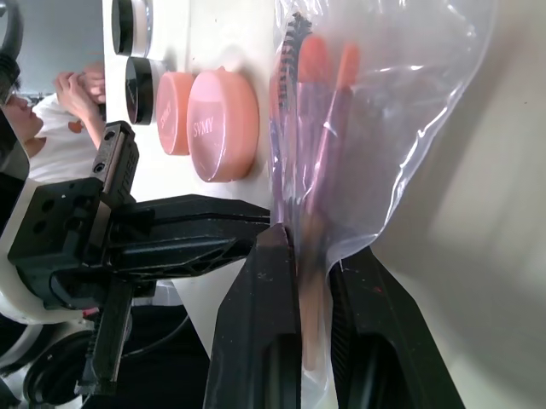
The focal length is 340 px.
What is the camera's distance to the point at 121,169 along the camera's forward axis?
14.4cm

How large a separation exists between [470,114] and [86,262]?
0.402 feet

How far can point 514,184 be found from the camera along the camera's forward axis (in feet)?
0.223

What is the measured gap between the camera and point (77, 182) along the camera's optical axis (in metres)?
0.128

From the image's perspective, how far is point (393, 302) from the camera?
68mm

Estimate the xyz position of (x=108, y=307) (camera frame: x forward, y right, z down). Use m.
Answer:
(0.130, -0.065, 0.041)

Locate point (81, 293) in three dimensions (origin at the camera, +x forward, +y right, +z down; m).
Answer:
(0.126, -0.073, 0.035)

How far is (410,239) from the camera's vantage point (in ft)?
0.276

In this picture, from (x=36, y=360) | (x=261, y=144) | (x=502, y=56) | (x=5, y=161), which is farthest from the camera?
(x=36, y=360)

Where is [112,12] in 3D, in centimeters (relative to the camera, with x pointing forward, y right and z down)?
(31.8, -15.6, -18.2)

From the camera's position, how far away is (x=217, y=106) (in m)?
0.158

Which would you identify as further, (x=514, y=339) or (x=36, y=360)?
(x=36, y=360)

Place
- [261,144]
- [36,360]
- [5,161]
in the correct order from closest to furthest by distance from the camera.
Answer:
1. [5,161]
2. [261,144]
3. [36,360]

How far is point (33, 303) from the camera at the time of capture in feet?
0.420

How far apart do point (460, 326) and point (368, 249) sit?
0.094 feet

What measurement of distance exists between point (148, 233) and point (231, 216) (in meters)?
0.032

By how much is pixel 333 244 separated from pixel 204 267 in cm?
6.5

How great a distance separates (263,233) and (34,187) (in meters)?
0.100

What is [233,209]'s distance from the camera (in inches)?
5.03

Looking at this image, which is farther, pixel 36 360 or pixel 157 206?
pixel 36 360

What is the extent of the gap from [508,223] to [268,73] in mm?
111

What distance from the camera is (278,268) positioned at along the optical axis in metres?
0.069

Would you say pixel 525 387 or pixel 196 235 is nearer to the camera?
pixel 525 387
